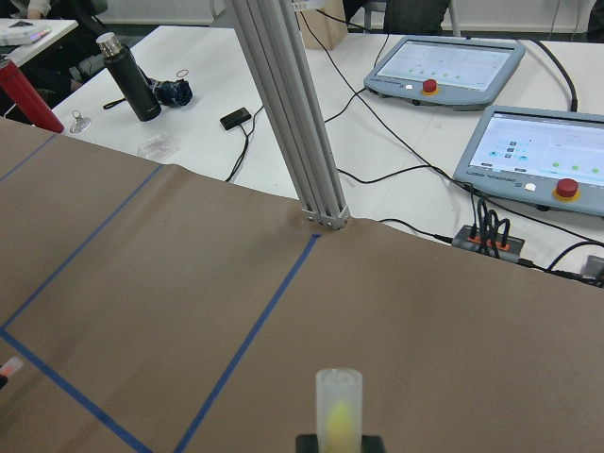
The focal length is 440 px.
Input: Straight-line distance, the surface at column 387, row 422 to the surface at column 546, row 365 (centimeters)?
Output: approximately 17.7 cm
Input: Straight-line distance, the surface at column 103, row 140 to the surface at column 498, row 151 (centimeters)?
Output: approximately 101.2 cm
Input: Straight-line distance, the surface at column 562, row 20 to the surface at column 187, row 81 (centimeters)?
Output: approximately 181.1 cm
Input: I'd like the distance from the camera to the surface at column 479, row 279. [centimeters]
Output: approximately 53.6 cm
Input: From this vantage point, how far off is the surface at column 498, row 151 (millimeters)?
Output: approximately 767 mm
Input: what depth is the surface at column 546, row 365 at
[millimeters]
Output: approximately 455 mm
